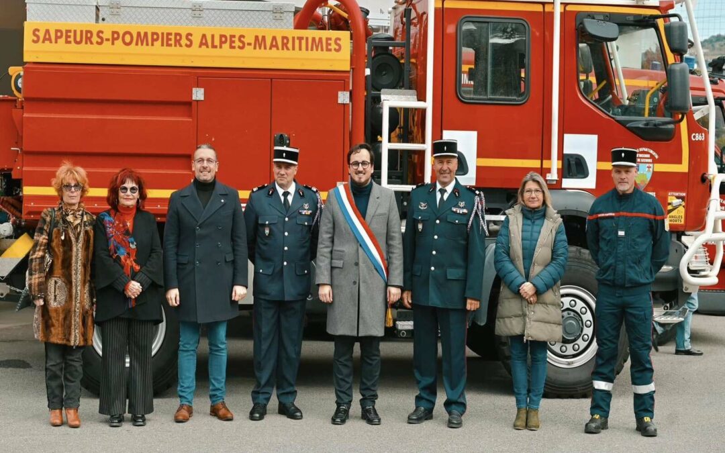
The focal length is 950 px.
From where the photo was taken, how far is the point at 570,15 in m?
7.60

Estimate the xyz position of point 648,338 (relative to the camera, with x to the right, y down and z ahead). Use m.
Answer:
(1.97, 0.77, 6.54)

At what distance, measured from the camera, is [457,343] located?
679 cm

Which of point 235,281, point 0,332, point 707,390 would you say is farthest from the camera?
point 0,332

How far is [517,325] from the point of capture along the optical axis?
261 inches

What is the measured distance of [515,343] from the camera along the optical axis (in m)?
6.74

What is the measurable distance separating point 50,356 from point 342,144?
2658 millimetres

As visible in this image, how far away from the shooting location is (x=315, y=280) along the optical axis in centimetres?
693

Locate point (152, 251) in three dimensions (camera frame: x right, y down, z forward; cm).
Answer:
(-146, 17, 657)

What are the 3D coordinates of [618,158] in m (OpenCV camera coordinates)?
(1.78, -0.48, 6.58)

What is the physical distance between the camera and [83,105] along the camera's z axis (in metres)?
7.17

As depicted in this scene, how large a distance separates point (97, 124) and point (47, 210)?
0.95 m

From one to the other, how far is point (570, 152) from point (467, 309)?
1.75 meters

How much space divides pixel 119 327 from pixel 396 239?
6.65 ft

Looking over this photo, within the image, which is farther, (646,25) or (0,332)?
(0,332)

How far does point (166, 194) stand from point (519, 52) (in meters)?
2.99

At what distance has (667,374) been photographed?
8.89 metres

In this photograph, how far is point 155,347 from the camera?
729cm

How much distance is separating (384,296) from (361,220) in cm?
57

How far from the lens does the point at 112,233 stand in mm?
6508

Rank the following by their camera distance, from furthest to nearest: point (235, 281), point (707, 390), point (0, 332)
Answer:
1. point (0, 332)
2. point (707, 390)
3. point (235, 281)

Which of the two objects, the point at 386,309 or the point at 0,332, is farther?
the point at 0,332

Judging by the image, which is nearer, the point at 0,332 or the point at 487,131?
the point at 487,131
